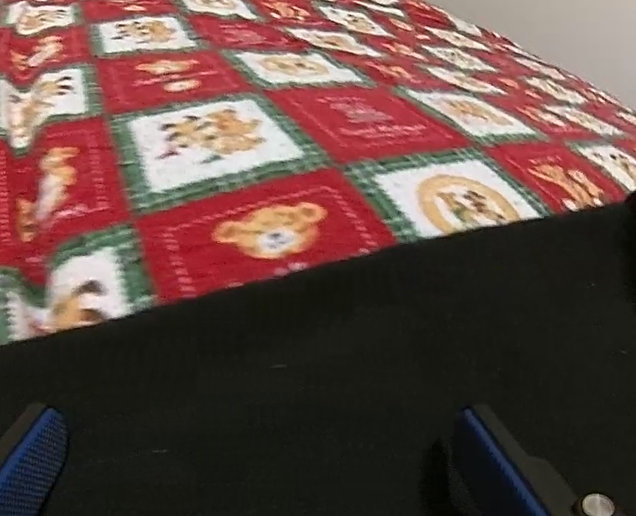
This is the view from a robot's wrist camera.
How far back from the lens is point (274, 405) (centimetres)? 11.6 cm
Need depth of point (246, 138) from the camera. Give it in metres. 0.225 m
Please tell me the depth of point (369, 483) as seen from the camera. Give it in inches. 4.1 in
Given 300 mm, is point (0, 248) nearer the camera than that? Yes
